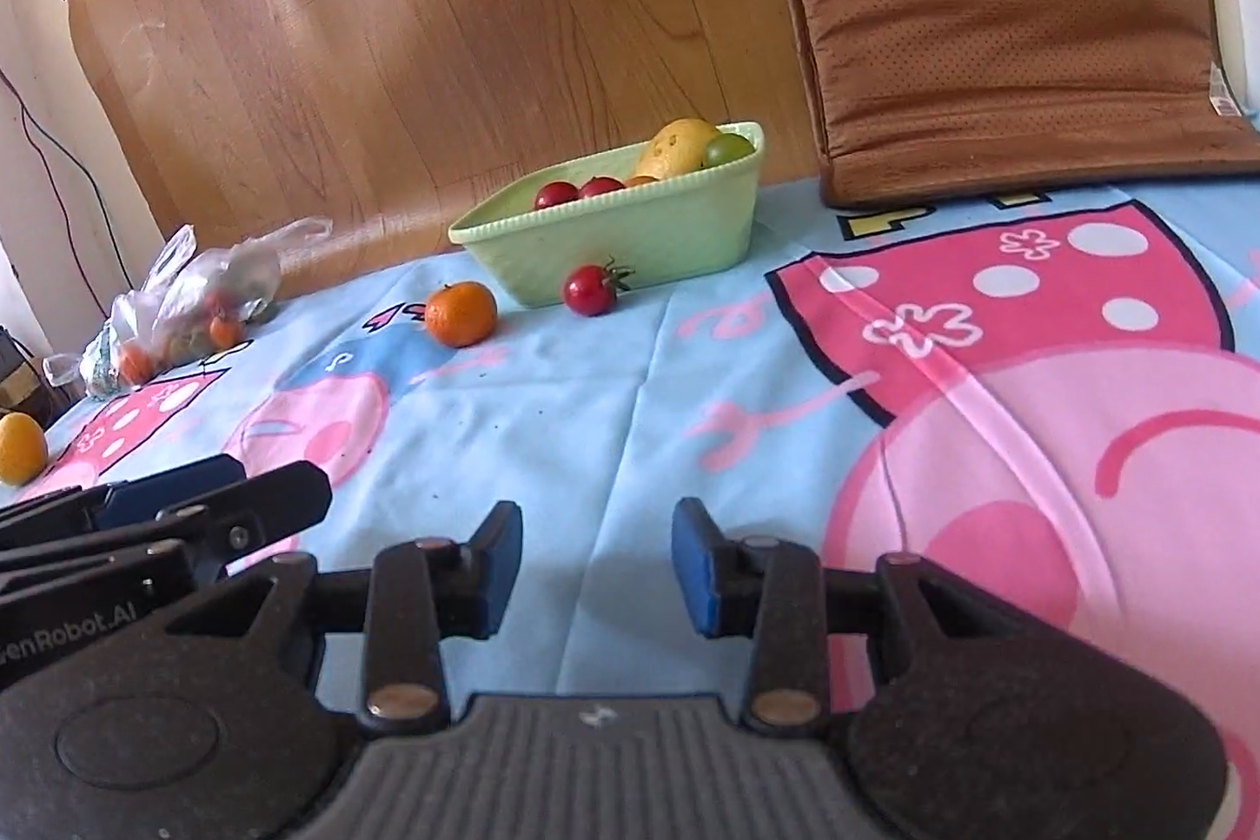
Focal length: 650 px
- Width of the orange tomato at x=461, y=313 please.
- 3.7 cm
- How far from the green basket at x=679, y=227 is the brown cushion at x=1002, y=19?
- 31.7 cm
